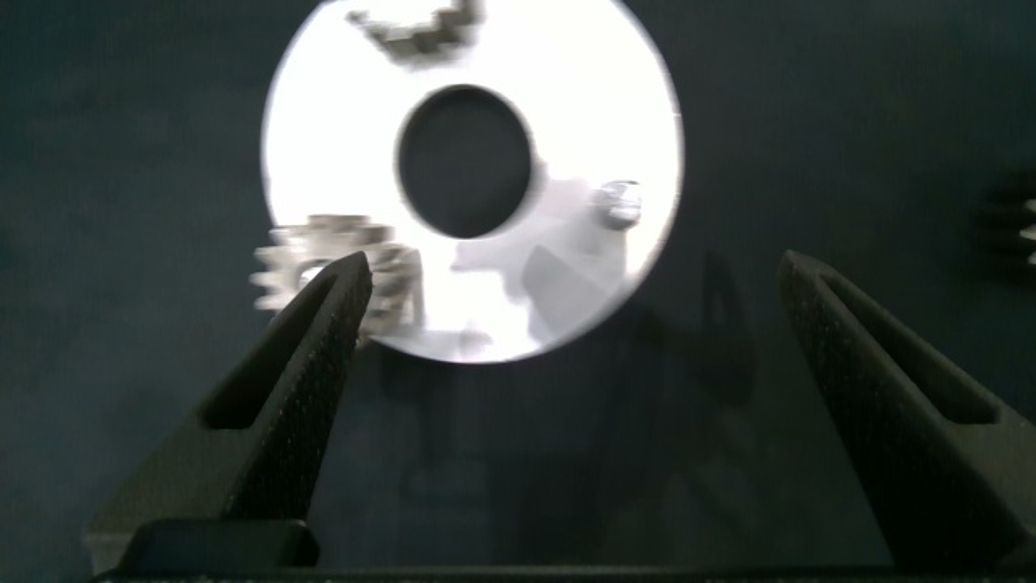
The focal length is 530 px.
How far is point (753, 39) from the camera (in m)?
0.17
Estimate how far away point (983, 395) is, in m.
0.08
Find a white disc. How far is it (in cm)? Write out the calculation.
Pixel: (520, 285)
Opposite edges: (266, 181), (680, 181)
Size in pixels = 680 - 266 = 414 px
Actual size ~ 14.1 cm
Distance from the camera = focal length * actual size / size in pixels = 530 * 14.1 / 414 = 18.1 cm
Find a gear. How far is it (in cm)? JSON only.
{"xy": [335, 235], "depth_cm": 16.1}
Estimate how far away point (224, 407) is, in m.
0.08
